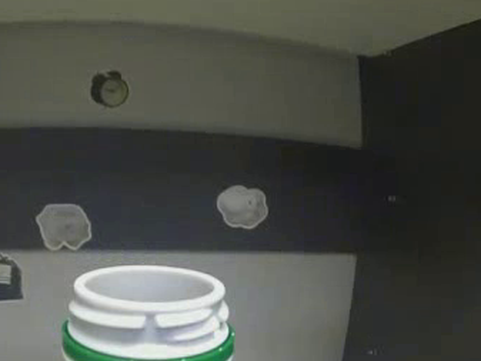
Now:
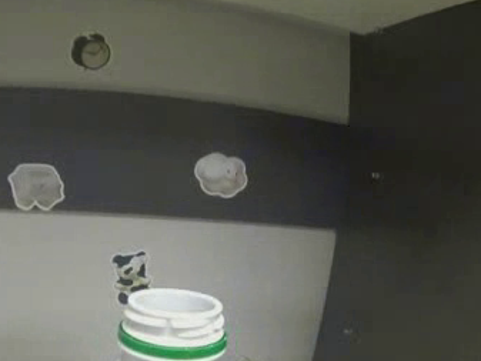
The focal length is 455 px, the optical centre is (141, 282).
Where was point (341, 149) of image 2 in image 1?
[358, 174]
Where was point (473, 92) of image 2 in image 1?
out of view
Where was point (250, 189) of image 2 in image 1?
[271, 219]
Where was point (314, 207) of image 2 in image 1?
[334, 233]
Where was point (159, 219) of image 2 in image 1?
[184, 253]
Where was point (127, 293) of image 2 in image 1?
hidden
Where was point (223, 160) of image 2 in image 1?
[244, 192]
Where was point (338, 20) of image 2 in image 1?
[346, 44]
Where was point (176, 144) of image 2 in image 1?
[197, 178]
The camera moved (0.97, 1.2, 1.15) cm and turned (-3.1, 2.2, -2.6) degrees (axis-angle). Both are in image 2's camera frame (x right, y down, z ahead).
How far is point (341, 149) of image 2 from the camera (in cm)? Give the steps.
Match in image 1: (358, 174)
Lens distortion: too large to triangulate
Depth by eye ~ 40.6 cm
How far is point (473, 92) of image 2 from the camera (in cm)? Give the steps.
Match in image 1: out of view, so can't triangulate
Depth by eye ~ 22.8 cm
